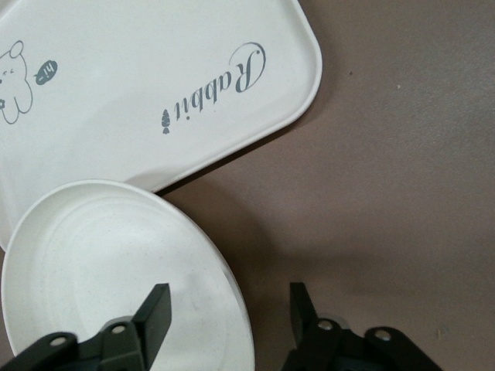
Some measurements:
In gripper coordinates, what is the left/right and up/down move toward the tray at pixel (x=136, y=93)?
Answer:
It's 2.6 in left and 4.7 in up.
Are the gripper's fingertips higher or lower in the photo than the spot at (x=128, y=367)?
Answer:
In the photo, the gripper's fingertips appear higher than the spot at (x=128, y=367).
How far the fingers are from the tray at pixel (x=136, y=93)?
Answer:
5.8 in away.
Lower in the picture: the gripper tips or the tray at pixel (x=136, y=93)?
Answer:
The gripper tips are lower in the picture.
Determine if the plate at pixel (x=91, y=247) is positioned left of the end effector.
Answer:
yes
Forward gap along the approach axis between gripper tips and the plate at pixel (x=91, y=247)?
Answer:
Around 1.9 in forward.
